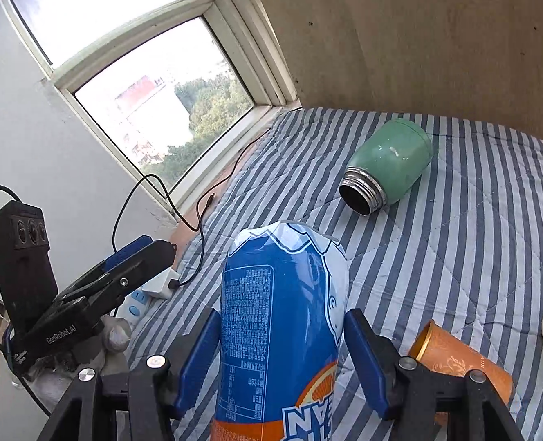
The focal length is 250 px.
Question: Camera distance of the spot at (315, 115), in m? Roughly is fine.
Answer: 0.46m.

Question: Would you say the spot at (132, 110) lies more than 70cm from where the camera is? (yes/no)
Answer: No.

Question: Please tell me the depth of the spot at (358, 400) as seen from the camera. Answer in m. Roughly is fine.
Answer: It's 0.16m away.

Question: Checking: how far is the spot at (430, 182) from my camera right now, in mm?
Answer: 268mm, roughly.

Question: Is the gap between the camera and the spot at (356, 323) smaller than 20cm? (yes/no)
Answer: Yes.

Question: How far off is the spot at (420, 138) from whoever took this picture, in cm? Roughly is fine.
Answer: 24cm from the camera.

